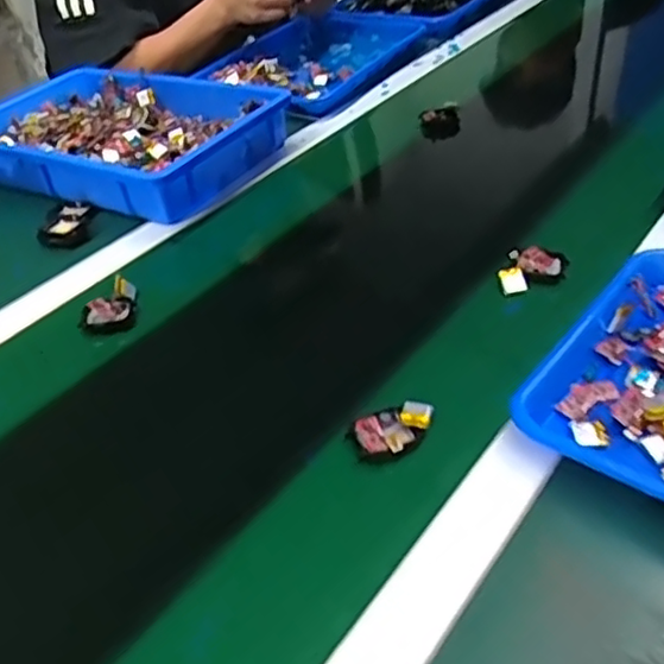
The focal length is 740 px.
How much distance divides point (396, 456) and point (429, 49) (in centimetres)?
84.0

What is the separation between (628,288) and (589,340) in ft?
0.189

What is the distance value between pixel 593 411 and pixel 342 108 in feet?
2.060

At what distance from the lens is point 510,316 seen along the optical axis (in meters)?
0.613

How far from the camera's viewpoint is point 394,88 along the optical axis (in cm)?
99.9

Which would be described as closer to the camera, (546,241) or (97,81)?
(546,241)

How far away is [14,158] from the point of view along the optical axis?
2.723 ft

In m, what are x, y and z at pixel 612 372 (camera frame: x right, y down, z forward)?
(0.196, 0.028, 0.521)

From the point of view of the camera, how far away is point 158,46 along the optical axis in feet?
3.627

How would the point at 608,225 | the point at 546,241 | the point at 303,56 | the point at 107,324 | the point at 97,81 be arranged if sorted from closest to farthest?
the point at 107,324, the point at 608,225, the point at 546,241, the point at 97,81, the point at 303,56

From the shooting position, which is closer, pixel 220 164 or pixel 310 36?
pixel 220 164

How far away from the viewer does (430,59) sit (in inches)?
41.94

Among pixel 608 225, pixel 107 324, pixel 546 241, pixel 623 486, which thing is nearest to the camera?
pixel 623 486

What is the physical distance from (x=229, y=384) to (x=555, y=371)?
2.790 ft

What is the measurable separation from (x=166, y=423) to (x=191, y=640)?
80.0cm

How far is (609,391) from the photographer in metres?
0.511

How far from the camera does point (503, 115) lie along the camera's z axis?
180.0cm

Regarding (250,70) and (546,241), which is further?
(250,70)

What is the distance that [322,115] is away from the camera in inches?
37.80

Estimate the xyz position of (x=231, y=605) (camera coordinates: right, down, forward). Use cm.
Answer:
(-6.2, 16.9, 46.0)

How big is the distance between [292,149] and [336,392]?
22.71 inches

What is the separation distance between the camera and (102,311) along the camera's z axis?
0.634m

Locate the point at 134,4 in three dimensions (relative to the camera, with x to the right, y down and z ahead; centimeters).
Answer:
(-28.7, -47.7, 106.3)
